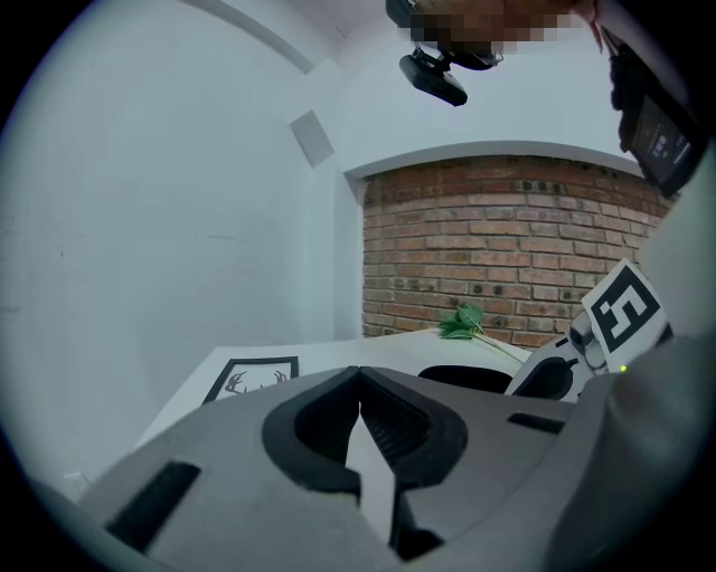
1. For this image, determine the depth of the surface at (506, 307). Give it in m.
I'd estimate 0.505 meters.
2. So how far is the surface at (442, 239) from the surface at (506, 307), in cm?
36.1 centimeters or so.
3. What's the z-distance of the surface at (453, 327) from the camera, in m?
0.460 meters from the camera.
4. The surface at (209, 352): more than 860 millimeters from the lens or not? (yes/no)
no
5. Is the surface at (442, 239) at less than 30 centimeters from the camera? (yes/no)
no
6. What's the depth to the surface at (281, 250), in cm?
That's 61.5 centimeters.
